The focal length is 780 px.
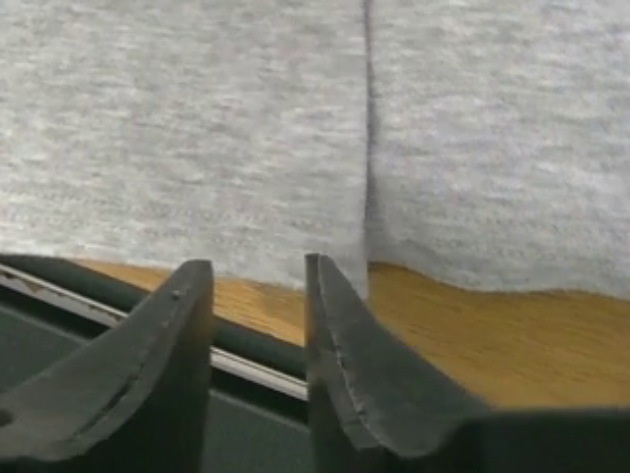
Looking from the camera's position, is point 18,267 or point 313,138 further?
point 18,267

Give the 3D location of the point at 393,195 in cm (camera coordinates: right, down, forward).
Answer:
(1.8, -0.9, 17.6)

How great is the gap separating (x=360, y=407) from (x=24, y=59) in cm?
15.0

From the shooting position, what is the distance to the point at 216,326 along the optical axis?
0.669 ft

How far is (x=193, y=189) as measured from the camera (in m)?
0.192

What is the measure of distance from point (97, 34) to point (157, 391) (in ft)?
0.377

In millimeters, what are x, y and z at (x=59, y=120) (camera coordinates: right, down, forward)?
(-66, -30, 196)

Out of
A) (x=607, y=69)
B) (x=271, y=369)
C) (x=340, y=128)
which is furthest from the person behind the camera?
(x=271, y=369)

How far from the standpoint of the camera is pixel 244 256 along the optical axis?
0.636ft

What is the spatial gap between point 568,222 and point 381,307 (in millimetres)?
47

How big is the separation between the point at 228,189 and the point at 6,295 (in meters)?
0.082

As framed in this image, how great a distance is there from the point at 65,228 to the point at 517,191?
0.118 metres

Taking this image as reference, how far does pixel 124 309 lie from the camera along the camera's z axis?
0.212 m

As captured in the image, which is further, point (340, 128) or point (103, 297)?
point (103, 297)

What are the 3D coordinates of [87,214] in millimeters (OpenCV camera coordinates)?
(-61, -6, 204)

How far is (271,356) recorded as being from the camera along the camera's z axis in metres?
0.202

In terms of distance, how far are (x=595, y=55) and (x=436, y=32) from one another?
0.105ft

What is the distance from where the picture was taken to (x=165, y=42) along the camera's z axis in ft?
0.588

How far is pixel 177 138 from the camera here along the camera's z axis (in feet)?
0.616

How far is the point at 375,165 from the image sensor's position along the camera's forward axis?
17.5 cm

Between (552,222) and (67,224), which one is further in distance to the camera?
(67,224)

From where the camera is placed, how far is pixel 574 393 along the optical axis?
7.06 inches

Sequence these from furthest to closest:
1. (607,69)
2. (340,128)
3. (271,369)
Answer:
(271,369), (340,128), (607,69)
